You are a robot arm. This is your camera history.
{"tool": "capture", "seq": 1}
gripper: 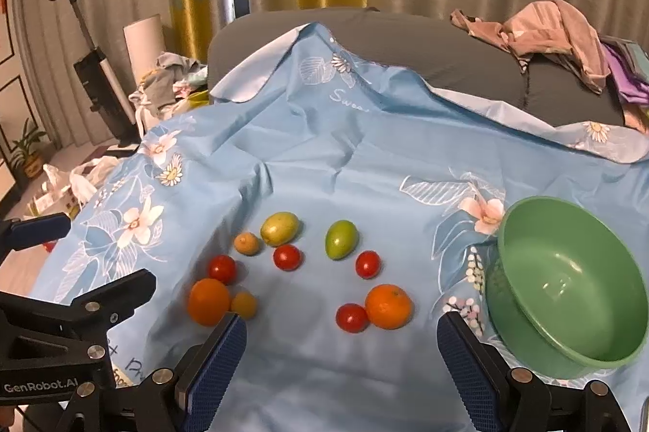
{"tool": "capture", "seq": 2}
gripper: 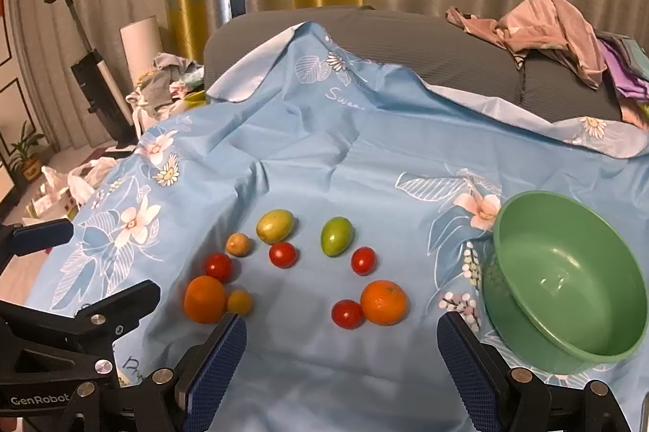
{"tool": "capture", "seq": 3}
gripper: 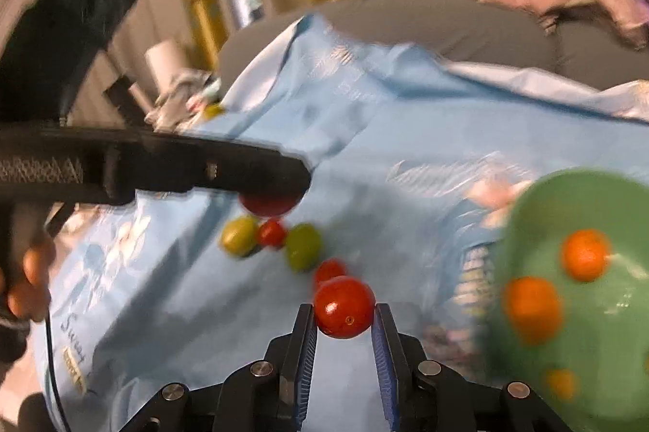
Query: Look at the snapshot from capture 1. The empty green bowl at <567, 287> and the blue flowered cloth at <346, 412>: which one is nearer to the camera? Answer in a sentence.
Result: From the camera's viewpoint, the closer of the empty green bowl at <567, 287> and the blue flowered cloth at <346, 412> is the blue flowered cloth.
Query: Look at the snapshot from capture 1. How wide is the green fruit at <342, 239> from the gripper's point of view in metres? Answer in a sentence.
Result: For the green fruit at <342, 239>, the width is 0.036 m.
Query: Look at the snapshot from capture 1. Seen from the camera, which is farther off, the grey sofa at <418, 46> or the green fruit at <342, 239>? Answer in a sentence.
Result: Comparing how far the grey sofa at <418, 46> and the green fruit at <342, 239> are from the camera, the farther is the grey sofa.
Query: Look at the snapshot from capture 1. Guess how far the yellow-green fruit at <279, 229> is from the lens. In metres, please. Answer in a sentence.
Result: The scene depth at the yellow-green fruit at <279, 229> is 0.320 m.
